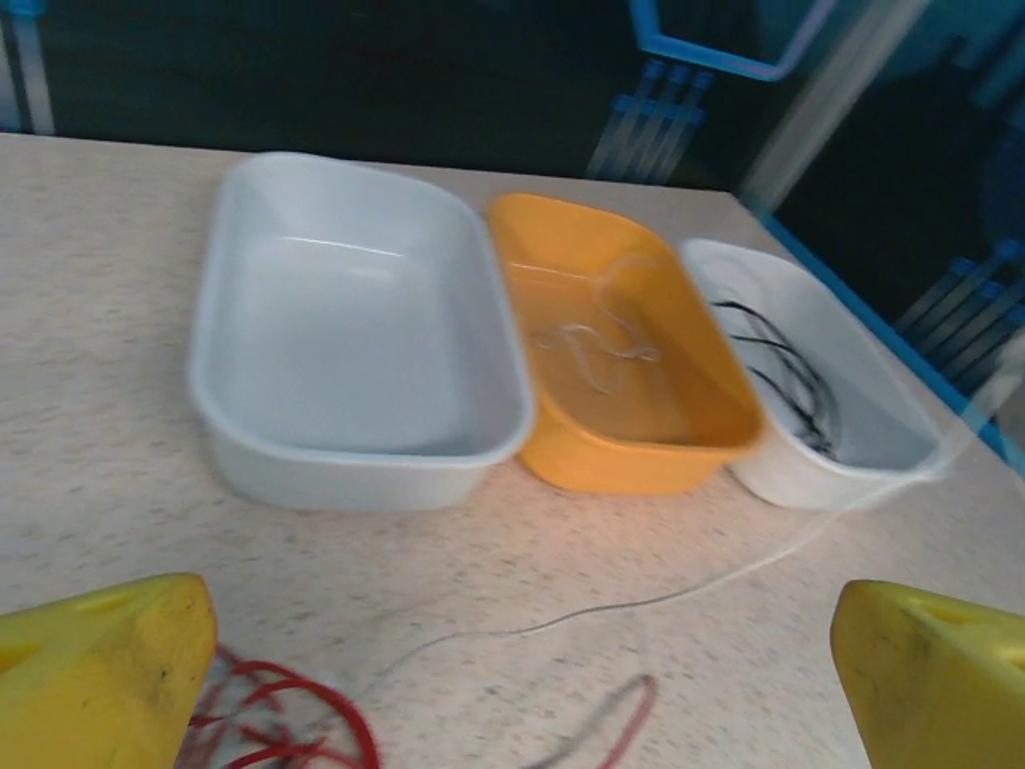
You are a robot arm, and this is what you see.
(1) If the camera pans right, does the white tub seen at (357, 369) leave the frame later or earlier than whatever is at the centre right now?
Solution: earlier
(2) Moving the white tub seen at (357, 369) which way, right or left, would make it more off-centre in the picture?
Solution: left
